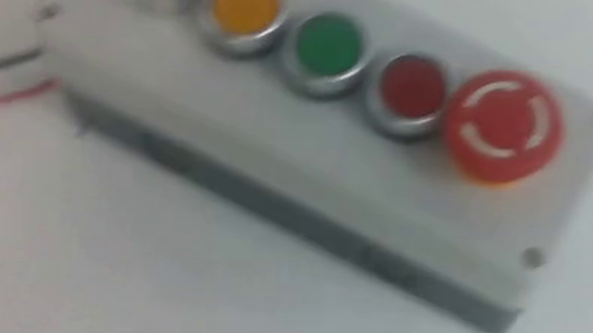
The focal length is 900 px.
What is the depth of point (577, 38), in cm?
40.3
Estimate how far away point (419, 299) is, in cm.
35.2
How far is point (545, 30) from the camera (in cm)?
40.4
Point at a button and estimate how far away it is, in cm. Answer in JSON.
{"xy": [505, 120], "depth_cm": 30.4}
